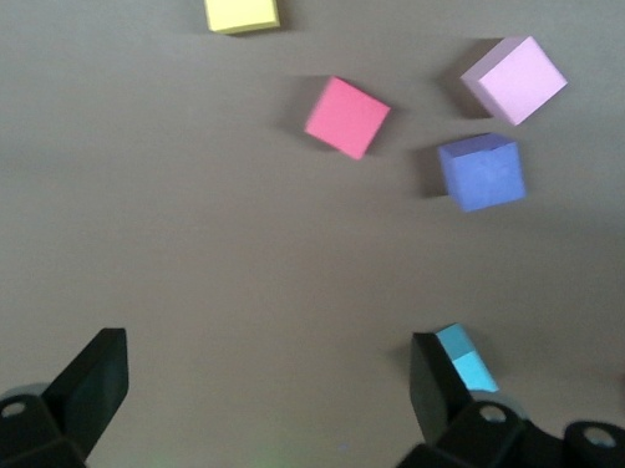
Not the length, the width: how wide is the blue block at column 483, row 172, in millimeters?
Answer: 74
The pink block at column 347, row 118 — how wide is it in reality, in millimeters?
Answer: 64
